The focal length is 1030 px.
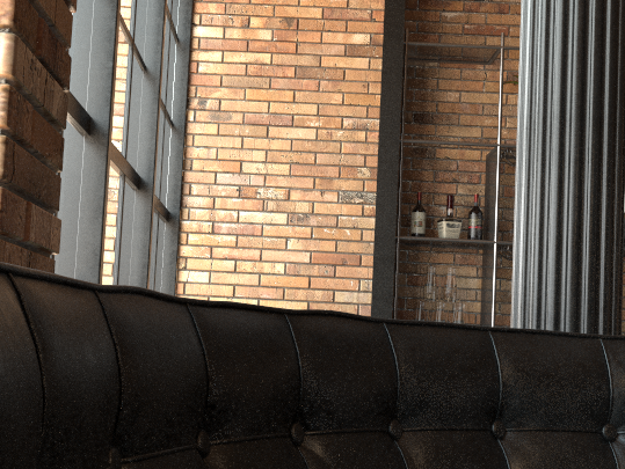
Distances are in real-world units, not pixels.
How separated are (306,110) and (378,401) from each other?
491 cm

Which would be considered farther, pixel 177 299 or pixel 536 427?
pixel 536 427

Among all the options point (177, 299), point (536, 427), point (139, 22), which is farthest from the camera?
point (139, 22)

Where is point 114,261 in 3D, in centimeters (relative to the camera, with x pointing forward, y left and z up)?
(417, 81, -11)

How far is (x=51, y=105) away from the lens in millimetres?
2053

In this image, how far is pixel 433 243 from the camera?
6.35 metres

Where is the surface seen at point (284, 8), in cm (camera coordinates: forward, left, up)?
(607, 17, 133)

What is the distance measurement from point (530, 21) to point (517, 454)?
0.98m

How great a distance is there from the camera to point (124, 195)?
436cm

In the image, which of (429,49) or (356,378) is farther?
(429,49)

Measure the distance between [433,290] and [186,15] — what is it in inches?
85.1

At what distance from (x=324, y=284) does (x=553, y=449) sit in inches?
180

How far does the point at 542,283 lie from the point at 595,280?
0.31 feet

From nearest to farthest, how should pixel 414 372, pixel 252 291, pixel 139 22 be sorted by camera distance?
pixel 414 372, pixel 139 22, pixel 252 291

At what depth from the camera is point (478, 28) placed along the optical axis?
6502mm

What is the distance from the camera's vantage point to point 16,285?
1.89 feet

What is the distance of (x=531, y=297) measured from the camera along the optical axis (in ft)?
6.30

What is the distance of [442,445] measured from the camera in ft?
4.07

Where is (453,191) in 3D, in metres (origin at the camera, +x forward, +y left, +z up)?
(6.39, -0.87, 0.26)

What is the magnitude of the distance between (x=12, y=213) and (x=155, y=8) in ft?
10.3

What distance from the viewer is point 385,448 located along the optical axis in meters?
1.17

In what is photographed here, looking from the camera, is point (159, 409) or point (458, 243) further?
point (458, 243)

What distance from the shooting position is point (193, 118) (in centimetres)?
598
